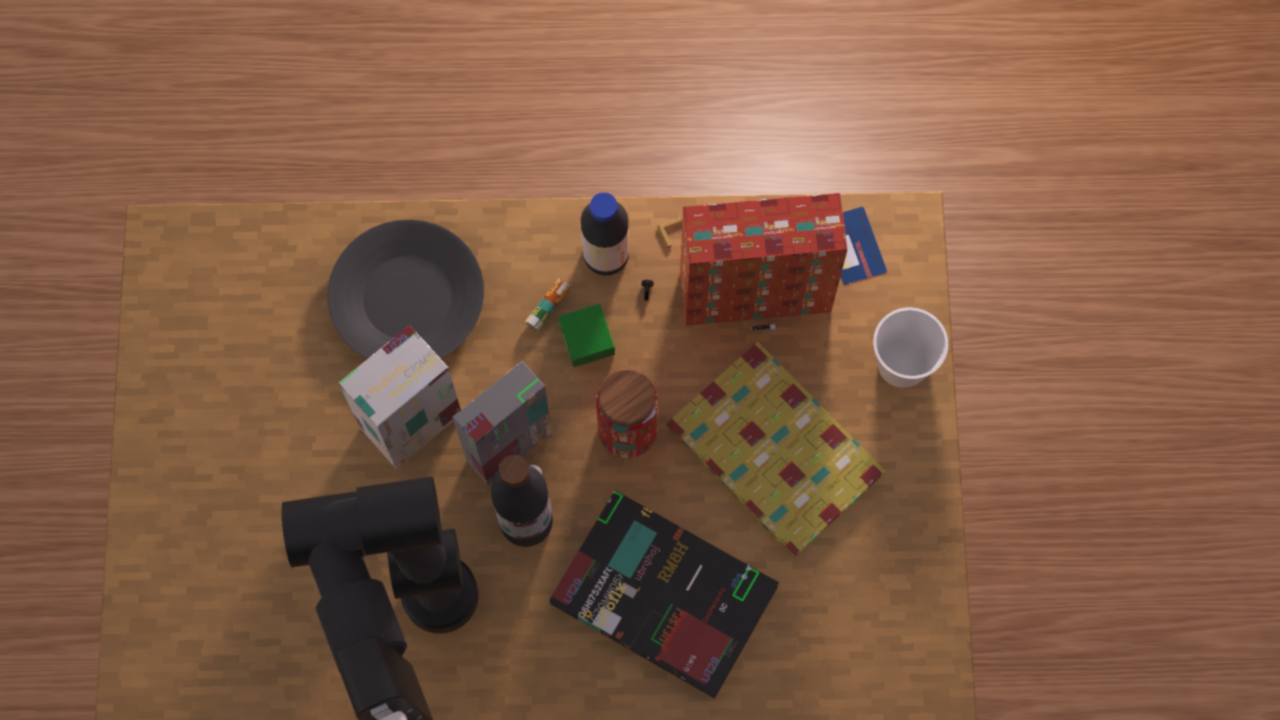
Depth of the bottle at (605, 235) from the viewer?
approx. 2.3 metres
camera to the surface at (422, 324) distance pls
approx. 2.4 metres
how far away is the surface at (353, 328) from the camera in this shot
approx. 2.4 metres
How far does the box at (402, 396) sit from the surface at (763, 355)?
approx. 0.4 metres
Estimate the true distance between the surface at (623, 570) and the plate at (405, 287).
approx. 0.4 metres
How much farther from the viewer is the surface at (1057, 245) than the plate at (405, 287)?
approx. 0.9 metres
